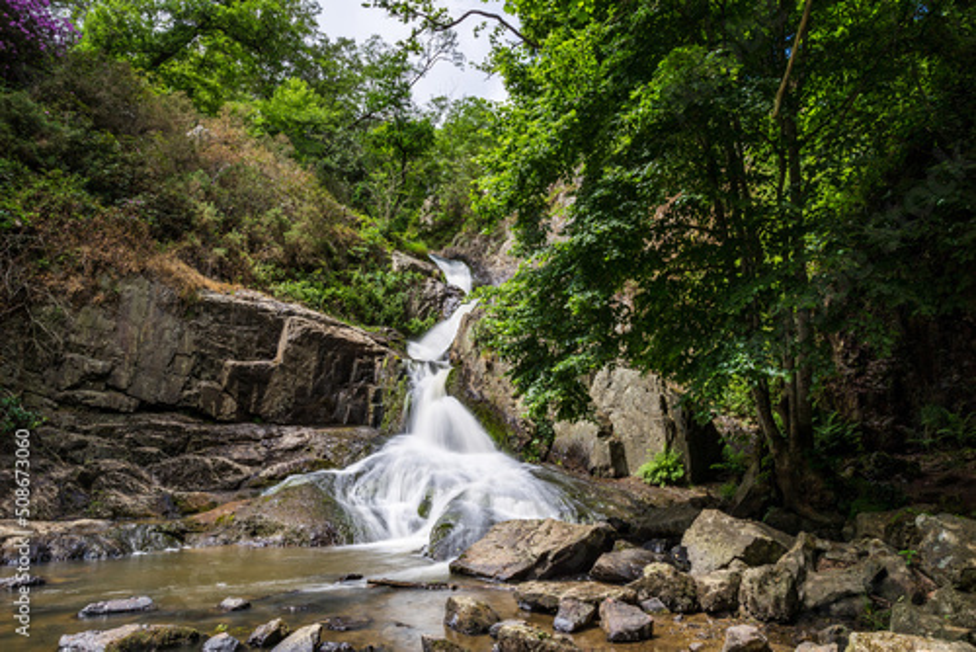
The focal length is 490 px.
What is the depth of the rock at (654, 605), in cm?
468.0
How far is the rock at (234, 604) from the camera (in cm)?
463.3
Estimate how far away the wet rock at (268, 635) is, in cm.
382.4
